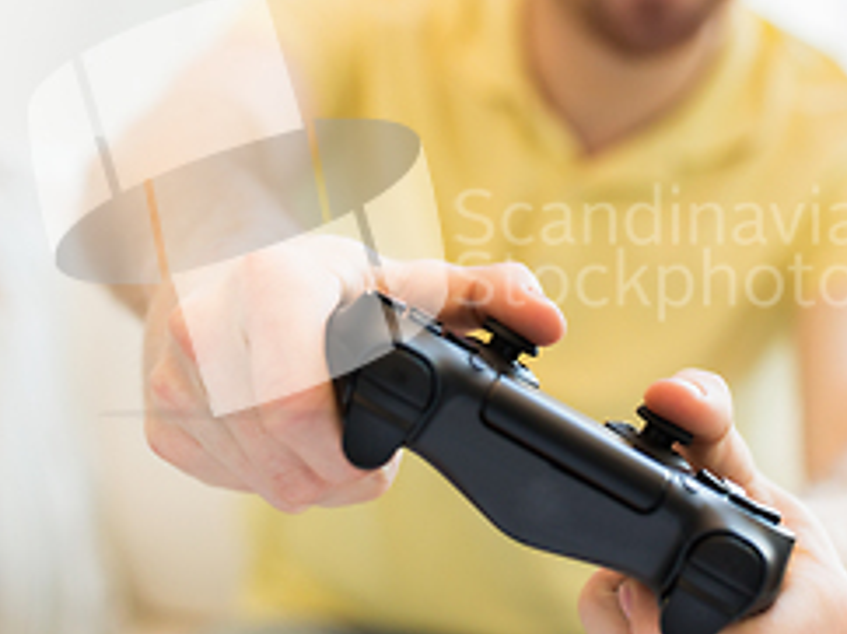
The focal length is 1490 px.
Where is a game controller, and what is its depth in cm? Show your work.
Pixel: (554, 464)
Endpoints: (330, 334), (775, 593)
Span in the image = √((775 - 330)² + (593 - 334)²) = 515 px
Real span ≈ 15.5 cm
Depth = focal length × real span / span in the image = 1490 × 15.5 / 515 = 44.8 cm
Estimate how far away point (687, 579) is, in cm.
45.2
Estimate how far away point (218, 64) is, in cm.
51.6
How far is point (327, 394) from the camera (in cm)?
45.1
